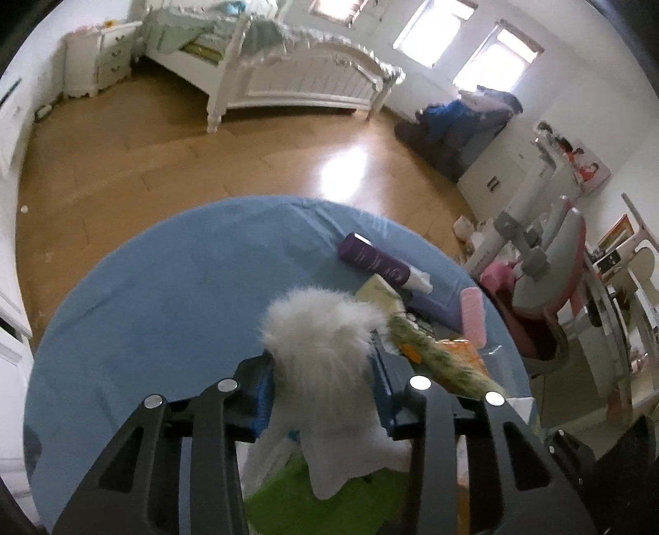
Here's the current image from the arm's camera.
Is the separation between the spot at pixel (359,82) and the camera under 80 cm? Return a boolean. false
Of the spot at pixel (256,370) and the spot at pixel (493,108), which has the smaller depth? spot at pixel (256,370)
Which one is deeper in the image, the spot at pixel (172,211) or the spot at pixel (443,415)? spot at pixel (172,211)
